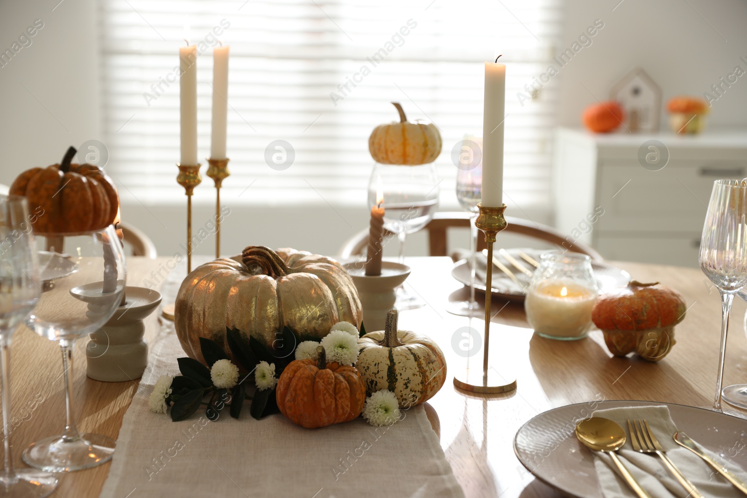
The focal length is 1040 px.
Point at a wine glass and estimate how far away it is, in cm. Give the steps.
Position in the image: (70, 324)
Edges: (61, 470), (93, 232)
Size in pixels = √((93 − 61)² + (470 − 232)²) = 240 px
True size ≈ 21.4 cm
Distance from the camera = focal length × true size / size in pixels = 1040 × 21.4 / 240 = 92.7 cm
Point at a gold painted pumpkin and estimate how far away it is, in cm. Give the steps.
Position in the image: (264, 298)
Edges: (175, 308), (355, 287)
Size in pixels = √((355 − 175)² + (308 − 287)²) = 181 px
True size ≈ 18.6 cm
Distance from the camera = focal length × true size / size in pixels = 1040 × 18.6 / 181 = 106.9 cm
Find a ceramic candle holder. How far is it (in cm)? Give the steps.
Position in the image: (123, 339)
Edges: (103, 381), (146, 289)
Size in pixels = √((146 − 103)² + (381 − 289)²) = 102 px
True size ≈ 10.7 cm
Distance from the camera = focal length × true size / size in pixels = 1040 × 10.7 / 102 = 109.1 cm
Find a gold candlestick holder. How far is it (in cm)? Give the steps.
Position in the image: (487, 373)
Edges: (484, 393), (491, 208)
Size in pixels = √((491 − 484)² + (393 − 208)²) = 185 px
True size ≈ 19.6 cm
Distance from the camera = focal length × true size / size in pixels = 1040 × 19.6 / 185 = 110.2 cm
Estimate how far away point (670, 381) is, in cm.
113.5
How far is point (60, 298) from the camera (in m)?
0.914
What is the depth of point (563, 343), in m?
1.249
